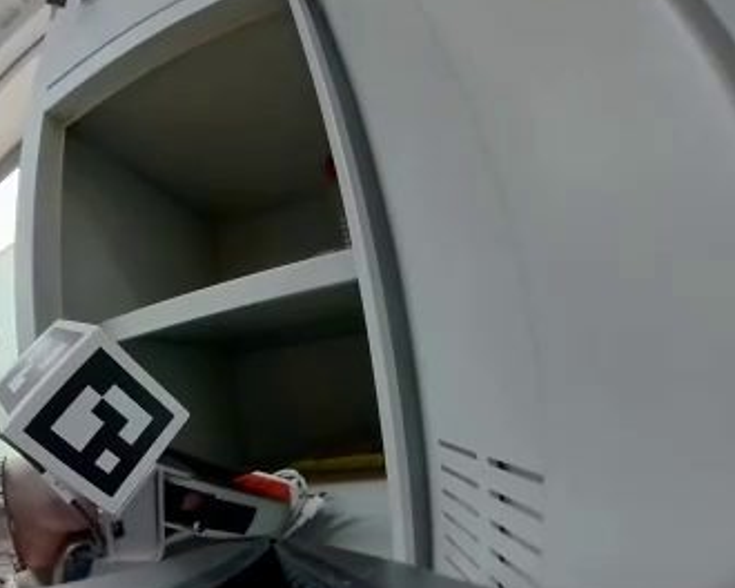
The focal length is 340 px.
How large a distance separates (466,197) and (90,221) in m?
0.332

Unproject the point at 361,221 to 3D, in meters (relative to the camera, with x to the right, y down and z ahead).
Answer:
(-0.002, -0.034, 0.163)

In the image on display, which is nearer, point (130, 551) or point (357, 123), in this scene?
point (130, 551)

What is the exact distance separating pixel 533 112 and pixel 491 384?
0.072 meters

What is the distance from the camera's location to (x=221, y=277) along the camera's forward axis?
570 mm

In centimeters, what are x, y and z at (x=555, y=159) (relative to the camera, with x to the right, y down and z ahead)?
(3.3, -2.4, 5.7)

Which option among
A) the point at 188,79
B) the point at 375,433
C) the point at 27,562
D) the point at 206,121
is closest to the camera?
the point at 27,562

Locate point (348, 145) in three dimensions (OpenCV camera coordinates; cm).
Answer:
(-0.7, -7.5, 17.2)

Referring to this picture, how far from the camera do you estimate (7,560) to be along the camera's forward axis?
71 mm

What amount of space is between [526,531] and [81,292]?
1.109 ft

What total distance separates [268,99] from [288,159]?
0.440 feet

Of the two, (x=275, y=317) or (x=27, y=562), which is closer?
(x=27, y=562)

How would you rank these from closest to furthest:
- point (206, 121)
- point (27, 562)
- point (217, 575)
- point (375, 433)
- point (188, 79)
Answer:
1. point (217, 575)
2. point (27, 562)
3. point (188, 79)
4. point (206, 121)
5. point (375, 433)

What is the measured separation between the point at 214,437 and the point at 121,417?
36.0 centimetres

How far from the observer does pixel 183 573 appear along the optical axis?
2.17 inches

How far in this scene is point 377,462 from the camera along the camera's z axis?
0.395m

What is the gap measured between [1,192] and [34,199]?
6.832ft

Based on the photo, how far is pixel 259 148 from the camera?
16.40 inches

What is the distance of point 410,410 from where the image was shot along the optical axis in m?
0.147

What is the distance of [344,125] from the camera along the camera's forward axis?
17.5 centimetres

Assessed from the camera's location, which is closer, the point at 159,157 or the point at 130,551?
the point at 130,551

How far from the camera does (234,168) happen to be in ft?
1.442

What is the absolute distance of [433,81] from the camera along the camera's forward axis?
0.106 meters
